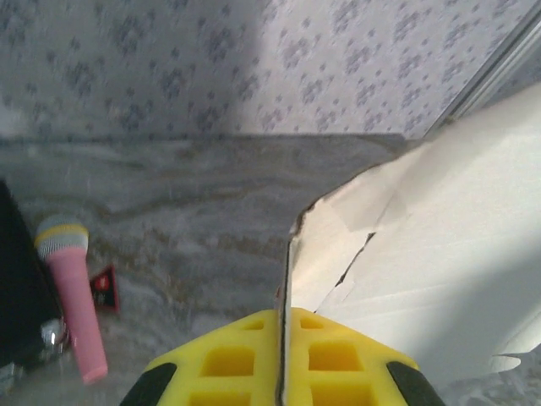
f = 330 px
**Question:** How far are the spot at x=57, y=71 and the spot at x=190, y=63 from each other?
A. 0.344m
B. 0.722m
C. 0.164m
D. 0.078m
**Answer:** C

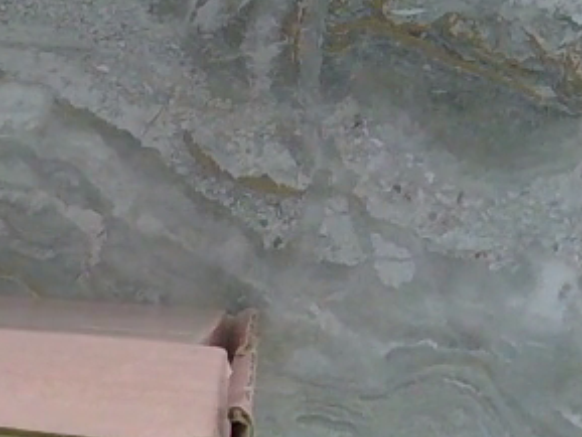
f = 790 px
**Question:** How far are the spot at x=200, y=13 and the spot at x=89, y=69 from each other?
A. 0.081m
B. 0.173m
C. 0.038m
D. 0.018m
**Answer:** C

